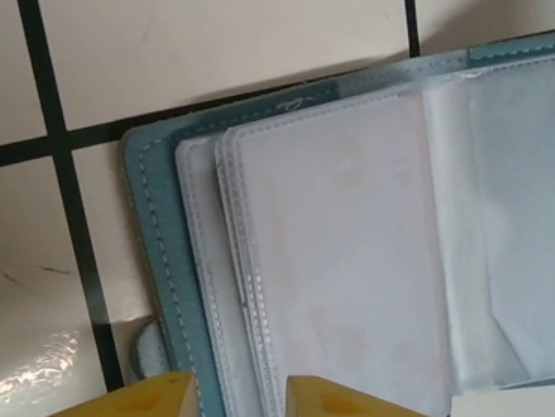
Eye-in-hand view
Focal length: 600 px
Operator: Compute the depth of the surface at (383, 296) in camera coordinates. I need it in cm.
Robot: 15.2
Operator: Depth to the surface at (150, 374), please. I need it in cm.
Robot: 12.8
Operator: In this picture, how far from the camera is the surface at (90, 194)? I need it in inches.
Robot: 4.7
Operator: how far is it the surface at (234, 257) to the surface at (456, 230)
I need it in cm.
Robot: 7.3
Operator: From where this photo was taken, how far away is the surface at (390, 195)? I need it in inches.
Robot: 5.9
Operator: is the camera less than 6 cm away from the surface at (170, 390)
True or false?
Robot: False.
